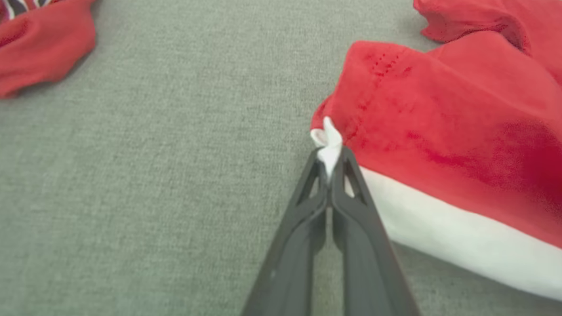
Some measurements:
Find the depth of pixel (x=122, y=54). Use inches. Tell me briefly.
7.9in from the camera.

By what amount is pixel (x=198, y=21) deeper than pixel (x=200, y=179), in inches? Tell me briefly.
3.0in behind.

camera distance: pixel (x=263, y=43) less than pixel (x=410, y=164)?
no

